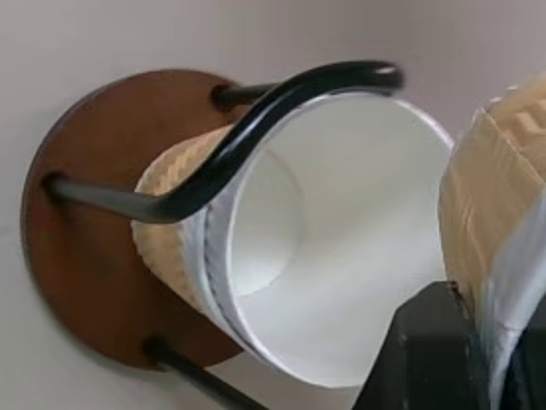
[INFO] the spot at pixel (224, 72) observed depth: 0.295 meters
[INFO] the spot at pixel (214, 121) observed depth: 0.283 meters
[INFO] the spot at pixel (105, 254) observed depth: 0.269 meters
[INFO] the spot at pixel (186, 137) observed depth: 0.279 meters
[INFO] the spot at pixel (394, 337) observed depth: 0.074 meters
